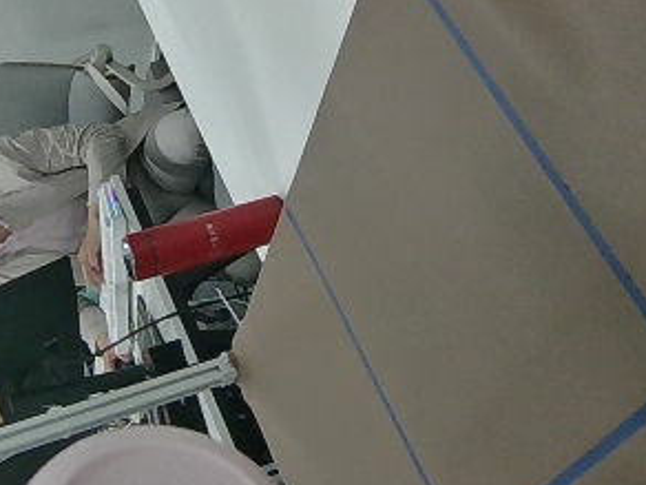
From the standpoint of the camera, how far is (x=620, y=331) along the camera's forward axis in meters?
0.687

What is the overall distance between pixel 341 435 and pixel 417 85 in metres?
0.489

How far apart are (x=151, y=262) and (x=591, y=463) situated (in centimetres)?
71.1

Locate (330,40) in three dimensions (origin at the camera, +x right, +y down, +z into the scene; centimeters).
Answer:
(0.9, -22.9, 115.5)

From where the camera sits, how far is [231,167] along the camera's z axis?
5.082 feet

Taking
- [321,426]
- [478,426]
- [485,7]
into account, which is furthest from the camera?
[321,426]

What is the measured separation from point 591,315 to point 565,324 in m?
0.033

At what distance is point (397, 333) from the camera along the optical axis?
3.197 feet

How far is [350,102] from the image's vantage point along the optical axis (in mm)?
927

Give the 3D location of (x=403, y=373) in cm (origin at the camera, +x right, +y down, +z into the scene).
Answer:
(7.4, 12.1, 98.4)

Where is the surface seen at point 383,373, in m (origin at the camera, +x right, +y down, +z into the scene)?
(0.058, 0.126, 1.023)

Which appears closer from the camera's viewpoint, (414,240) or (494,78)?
(494,78)

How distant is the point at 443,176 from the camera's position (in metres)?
0.824

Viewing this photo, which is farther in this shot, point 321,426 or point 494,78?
point 321,426

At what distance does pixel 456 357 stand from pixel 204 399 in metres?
1.214

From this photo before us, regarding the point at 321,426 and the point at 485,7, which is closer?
the point at 485,7

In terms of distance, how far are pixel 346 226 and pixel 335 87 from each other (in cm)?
14.3

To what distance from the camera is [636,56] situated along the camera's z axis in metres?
0.601

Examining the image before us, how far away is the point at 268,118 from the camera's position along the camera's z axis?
1368 millimetres

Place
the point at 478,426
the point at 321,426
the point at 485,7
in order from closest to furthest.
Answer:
1. the point at 485,7
2. the point at 478,426
3. the point at 321,426

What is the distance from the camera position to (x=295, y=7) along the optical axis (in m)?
1.212

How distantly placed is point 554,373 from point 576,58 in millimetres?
241

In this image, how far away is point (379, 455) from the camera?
3.569ft
